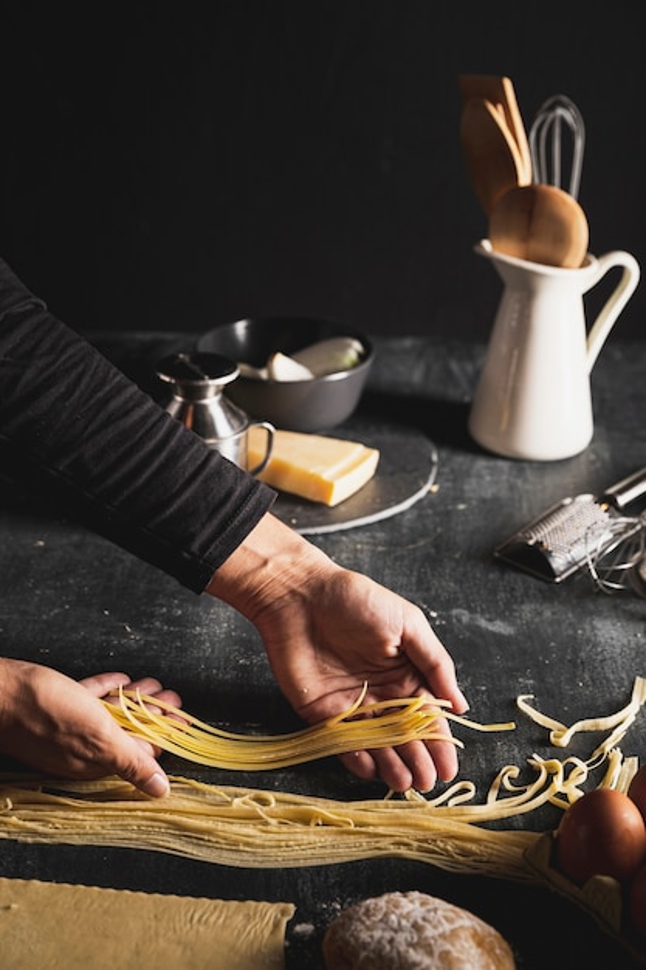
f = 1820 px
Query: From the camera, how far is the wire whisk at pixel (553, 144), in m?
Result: approximately 1.96 m
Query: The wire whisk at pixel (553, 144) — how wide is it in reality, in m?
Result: approximately 0.06 m
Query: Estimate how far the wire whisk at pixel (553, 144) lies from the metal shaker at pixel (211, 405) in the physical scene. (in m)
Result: approximately 0.51 m
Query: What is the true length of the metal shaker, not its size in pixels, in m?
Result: approximately 0.14 m
